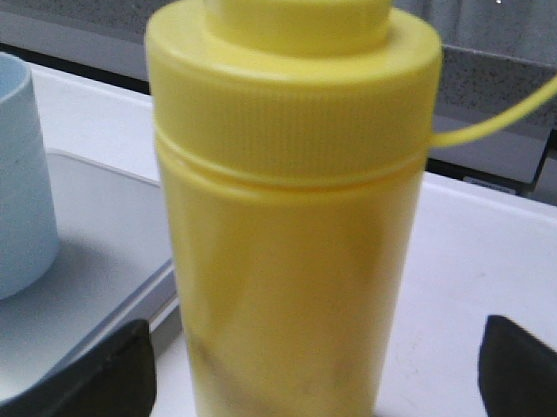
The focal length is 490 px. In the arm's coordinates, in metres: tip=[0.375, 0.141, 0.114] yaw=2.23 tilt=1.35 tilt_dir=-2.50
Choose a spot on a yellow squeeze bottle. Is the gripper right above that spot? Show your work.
Yellow squeeze bottle: at (290, 252)
Where the gripper would land: (329, 355)
Error right in the image ≈ -0.009 m
Error up in the image ≈ 0.000 m
Image right, in the arm's axes = (cos(yaw), sin(yaw)) = (cos(2.23), sin(2.23)) = (-0.612, 0.790)
Image up, in the arm's axes = (-sin(yaw), cos(yaw)) = (-0.790, -0.612)
Move = error right × image right + error up × image up = -0.009 × (-0.612, 0.790) + 0.000 × (-0.790, -0.612) = (0.006, -0.007) m
New position = tip + move = (0.375, 0.141) + (0.006, -0.007) = (0.381, 0.134) m
Length of the move = √(0.006² + (-0.007)²) = 0.009 m
Lined up (within 0.02 m)? 0.009 < 0.02, so yes
